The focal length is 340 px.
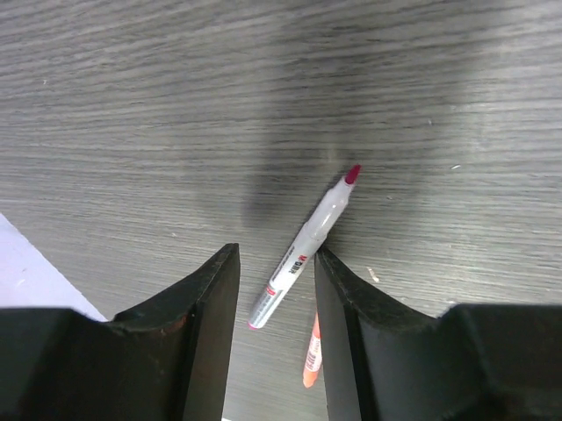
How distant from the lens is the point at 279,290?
0.164 metres

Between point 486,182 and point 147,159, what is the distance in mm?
126

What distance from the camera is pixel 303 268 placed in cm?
15.6

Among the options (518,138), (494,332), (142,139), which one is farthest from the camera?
(142,139)

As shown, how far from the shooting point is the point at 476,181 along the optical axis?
0.339ft

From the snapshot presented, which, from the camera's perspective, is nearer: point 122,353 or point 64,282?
point 122,353

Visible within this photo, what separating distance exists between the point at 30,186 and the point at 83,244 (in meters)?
0.048

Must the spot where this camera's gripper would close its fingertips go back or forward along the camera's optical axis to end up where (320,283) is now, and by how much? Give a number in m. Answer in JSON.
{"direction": "back", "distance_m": 0.022}

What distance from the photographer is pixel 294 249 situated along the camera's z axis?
0.147 meters

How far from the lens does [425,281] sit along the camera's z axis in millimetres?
141

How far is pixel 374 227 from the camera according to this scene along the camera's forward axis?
13.0cm

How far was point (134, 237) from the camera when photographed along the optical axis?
0.636 ft

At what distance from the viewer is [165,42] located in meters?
0.105

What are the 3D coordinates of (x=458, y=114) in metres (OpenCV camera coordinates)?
(0.048, -0.026, 0.092)

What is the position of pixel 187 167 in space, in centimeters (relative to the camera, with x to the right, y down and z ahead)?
(-3.8, -1.8, 14.0)

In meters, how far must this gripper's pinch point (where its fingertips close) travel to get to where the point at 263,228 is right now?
0.011

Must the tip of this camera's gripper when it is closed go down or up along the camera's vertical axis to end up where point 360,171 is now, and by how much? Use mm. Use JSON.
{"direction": "up", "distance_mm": 31}

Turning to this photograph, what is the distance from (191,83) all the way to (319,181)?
0.177 feet

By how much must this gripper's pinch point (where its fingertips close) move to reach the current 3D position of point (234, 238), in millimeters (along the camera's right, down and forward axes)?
(-20, -5, 14)

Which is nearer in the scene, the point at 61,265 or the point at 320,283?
the point at 320,283

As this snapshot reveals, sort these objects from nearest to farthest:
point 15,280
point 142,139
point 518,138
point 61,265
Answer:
1. point 518,138
2. point 142,139
3. point 61,265
4. point 15,280

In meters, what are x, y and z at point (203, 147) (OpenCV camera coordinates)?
(-0.030, -0.024, 0.130)

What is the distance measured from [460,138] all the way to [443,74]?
1.9 cm

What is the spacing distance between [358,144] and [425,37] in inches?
1.37

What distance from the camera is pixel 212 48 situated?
0.101 meters

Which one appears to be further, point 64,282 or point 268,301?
point 64,282

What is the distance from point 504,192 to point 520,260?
0.105 feet
